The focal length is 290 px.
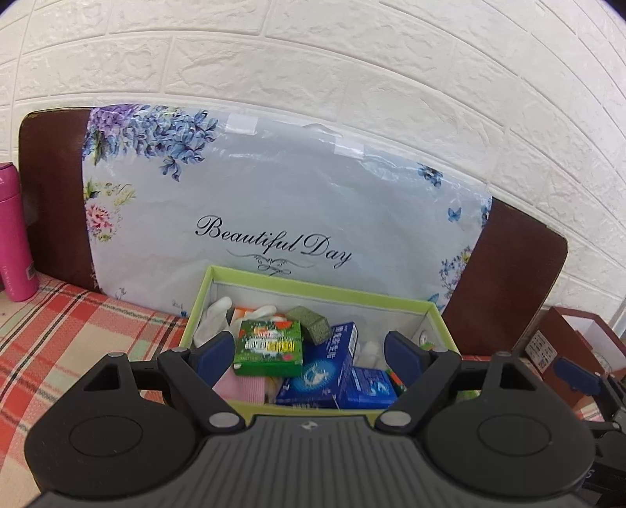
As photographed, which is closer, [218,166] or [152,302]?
[218,166]

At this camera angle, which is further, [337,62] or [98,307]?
[98,307]

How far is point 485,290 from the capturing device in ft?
1.164

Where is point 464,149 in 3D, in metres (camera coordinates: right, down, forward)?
(0.180, -0.134, 0.284)

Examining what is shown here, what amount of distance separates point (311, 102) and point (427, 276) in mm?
240

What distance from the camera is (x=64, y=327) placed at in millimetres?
264

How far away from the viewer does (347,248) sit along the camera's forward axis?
0.316 m

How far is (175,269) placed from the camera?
0.325 m

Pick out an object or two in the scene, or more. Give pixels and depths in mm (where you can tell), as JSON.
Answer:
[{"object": "pink bottle", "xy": [14, 234]}, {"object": "lime-green open box", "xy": [321, 287], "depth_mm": 323}, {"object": "green carton", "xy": [270, 347], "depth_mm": 252}, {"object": "olive-green small carton", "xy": [308, 323], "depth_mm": 287}]

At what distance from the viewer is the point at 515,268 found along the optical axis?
1.113 feet

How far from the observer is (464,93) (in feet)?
0.821

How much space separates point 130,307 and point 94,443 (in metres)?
0.354

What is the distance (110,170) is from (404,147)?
1.065ft

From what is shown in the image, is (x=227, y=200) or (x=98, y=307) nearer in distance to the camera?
(x=227, y=200)

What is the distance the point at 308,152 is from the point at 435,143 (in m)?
0.145

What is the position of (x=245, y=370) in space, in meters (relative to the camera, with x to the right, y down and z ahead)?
(-0.054, 0.092, 0.237)

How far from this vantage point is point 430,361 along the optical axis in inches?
3.88

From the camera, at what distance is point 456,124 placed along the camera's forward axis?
269mm
